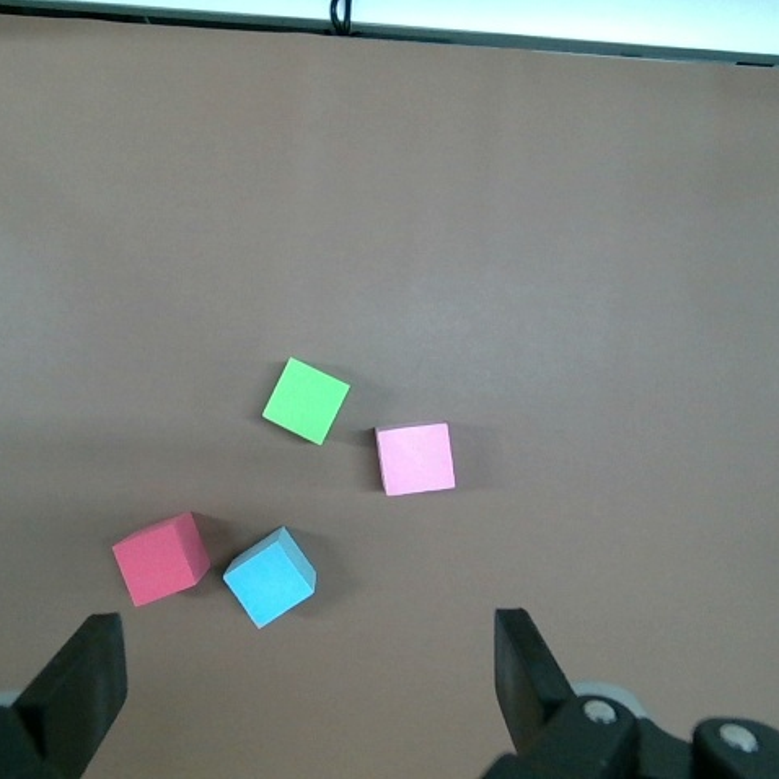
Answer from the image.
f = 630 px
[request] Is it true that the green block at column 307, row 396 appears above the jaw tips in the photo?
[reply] Yes.
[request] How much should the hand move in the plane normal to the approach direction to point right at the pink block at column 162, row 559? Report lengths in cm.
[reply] Shift 15.7 cm to the left and 13.9 cm down.
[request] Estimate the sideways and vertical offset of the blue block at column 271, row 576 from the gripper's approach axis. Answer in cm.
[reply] The alignment correction needed for the blue block at column 271, row 576 in gripper coordinates is 5.8 cm to the left and 15.2 cm down.
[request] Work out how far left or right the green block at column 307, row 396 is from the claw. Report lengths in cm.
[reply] It's 2.6 cm to the left.
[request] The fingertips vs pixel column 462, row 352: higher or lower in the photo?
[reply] The fingertips are lower in the photo.
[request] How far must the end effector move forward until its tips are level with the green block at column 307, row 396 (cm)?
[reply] 40.4 cm from the fingertips.
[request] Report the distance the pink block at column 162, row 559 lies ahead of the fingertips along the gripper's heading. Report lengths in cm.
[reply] It's 39.1 cm.
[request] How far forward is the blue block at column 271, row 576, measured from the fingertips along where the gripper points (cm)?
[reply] 38.7 cm.
